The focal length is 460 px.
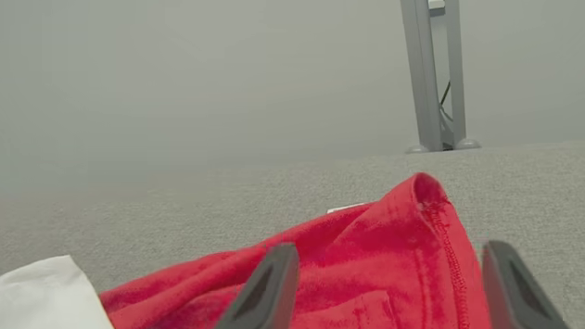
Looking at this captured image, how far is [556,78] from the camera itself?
1.882 ft

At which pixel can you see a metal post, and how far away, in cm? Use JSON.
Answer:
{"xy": [413, 15], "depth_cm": 60.0}

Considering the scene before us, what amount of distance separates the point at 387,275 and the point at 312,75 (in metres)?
0.49

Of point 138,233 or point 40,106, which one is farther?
point 40,106

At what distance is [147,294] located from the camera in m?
0.24

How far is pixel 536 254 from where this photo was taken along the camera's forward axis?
0.707 ft

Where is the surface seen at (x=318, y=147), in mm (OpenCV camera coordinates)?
(41, -26, 715)

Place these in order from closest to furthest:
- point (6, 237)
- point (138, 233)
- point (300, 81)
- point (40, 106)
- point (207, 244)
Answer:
point (207, 244), point (138, 233), point (6, 237), point (300, 81), point (40, 106)

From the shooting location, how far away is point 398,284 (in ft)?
0.69

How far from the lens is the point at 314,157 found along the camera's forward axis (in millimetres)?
723

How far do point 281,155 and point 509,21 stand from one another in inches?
15.00

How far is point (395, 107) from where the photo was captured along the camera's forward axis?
2.153 feet

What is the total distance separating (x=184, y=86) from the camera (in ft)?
2.39

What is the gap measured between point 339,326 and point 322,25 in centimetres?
51.1

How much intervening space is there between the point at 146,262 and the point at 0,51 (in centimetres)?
62.4

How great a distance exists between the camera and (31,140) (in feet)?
2.78

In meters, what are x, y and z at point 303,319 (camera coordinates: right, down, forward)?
(0.005, 0.070, 0.205)

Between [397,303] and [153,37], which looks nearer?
[397,303]
